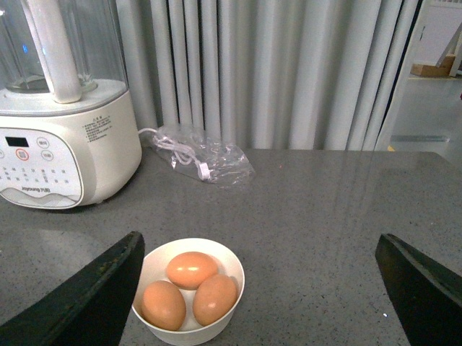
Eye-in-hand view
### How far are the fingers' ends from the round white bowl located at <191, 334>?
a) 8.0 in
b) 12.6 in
a

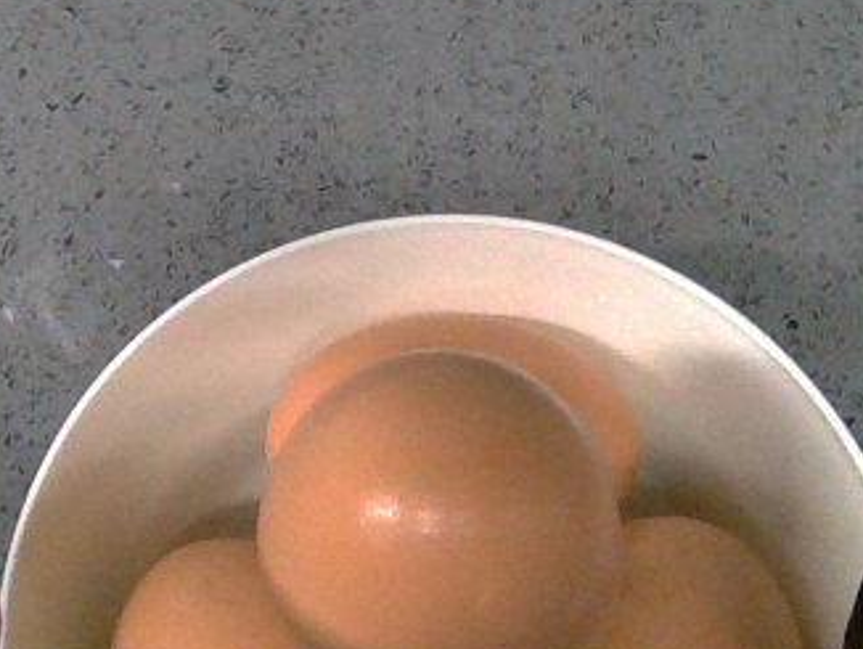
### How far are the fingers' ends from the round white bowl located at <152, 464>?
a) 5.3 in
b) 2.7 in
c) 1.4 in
b

